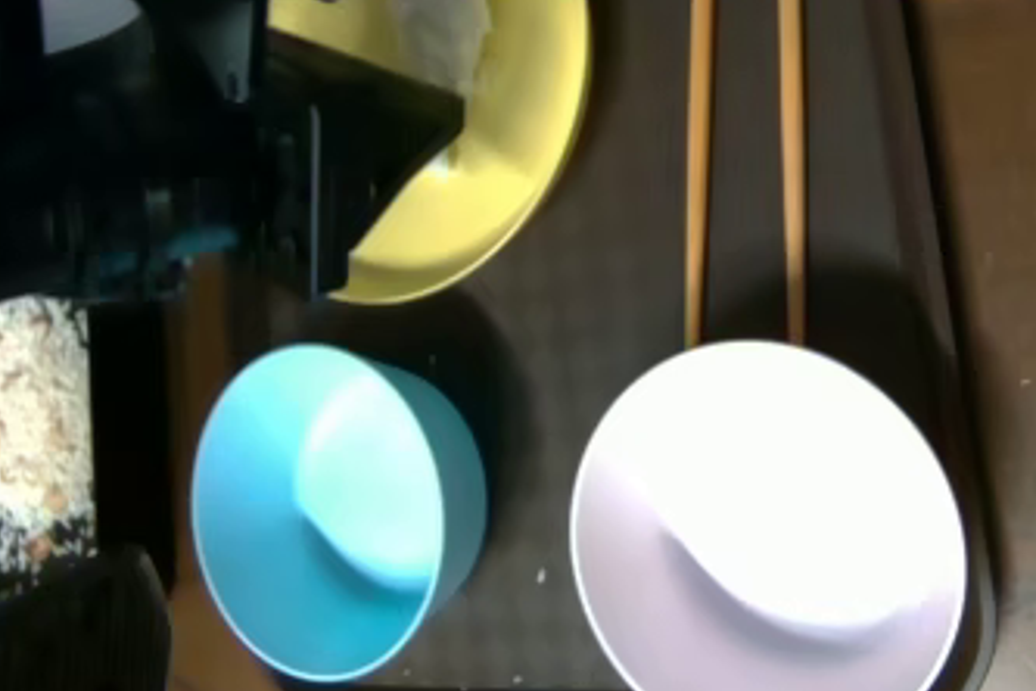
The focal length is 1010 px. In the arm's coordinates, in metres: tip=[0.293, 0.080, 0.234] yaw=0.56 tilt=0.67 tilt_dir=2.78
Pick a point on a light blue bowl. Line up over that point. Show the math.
Light blue bowl: at (340, 487)
Spot straight below the gripper: (978, 436)
Gap right in the picture ~ -0.251 m
Gap up in the picture ~ -0.030 m
Picture right, in the arm's axes = (cos(yaw), sin(yaw)) = (cos(0.56), sin(0.56)) = (0.847, 0.531)
Picture up, in the arm's axes = (-sin(yaw), cos(yaw)) = (-0.531, 0.847)
Move = gap right * picture right + gap up * picture up = -0.251 * (0.847, 0.531) + (-0.030) * (-0.531, 0.847) = (-0.197, -0.159) m
New position = tip + move = (0.293, 0.080) + (-0.197, -0.159) = (0.096, -0.079) m
Distance to move = sqrt((-0.197)**2 + (-0.159)**2) = 0.253 m
Already lined up (within 0.02 m)? 0.253 >= 0.02, so no
